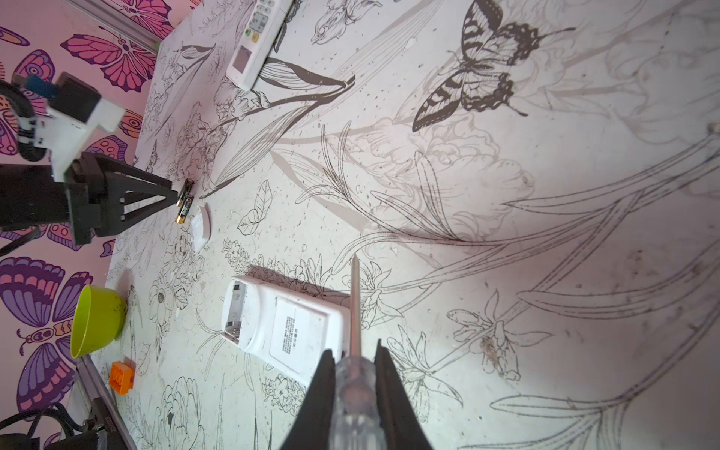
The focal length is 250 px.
**Taking the surface at (312,268) as the closer one, how much farther is the surface at (53,348) in inches?**
13.5 inches.

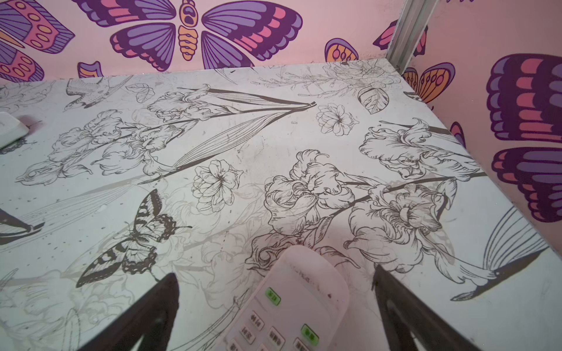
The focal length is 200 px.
**Taking the surface at (426,311) as the closer one, how much farther is the surface at (275,93) in inches?**
9.7 inches.

